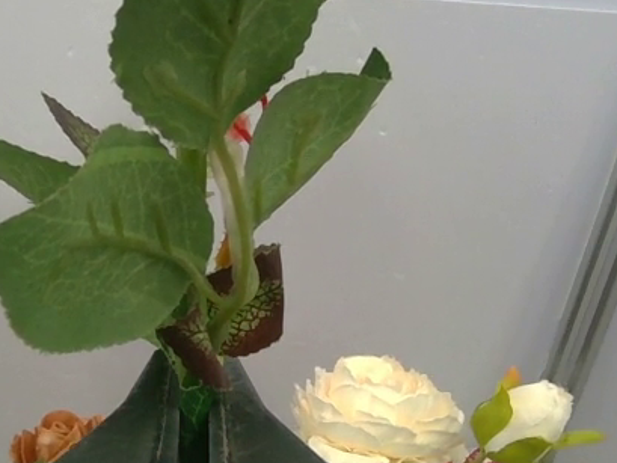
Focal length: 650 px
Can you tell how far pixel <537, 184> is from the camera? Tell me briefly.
Close to 64.6 centimeters.
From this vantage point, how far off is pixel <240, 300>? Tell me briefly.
Estimated at 11.7 centimeters.
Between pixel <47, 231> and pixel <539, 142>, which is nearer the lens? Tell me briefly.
Pixel <47, 231> is closest.
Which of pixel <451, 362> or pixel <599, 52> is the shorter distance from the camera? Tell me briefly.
Pixel <599, 52>, I think.
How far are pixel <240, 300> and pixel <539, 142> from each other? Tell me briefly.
Close to 56.2 centimeters.
